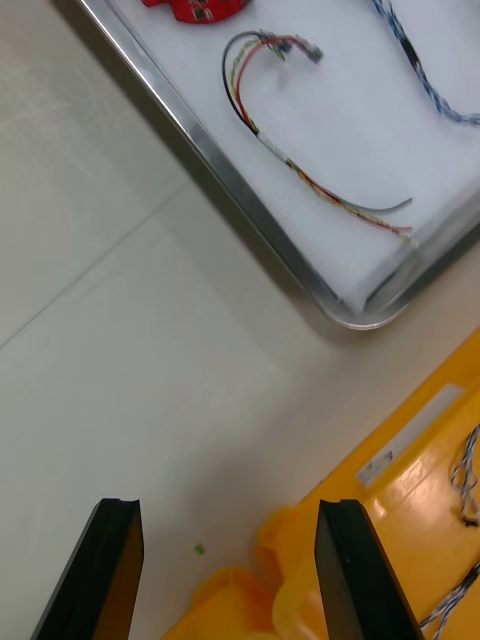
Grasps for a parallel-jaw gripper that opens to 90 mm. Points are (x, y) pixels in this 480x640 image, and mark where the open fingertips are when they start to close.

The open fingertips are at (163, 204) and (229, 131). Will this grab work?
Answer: No

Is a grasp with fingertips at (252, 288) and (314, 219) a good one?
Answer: Yes

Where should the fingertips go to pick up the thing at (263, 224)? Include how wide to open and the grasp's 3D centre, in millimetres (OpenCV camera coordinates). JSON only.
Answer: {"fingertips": [[254, 259], [295, 223]], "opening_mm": 38, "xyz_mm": [29, -52, 265]}

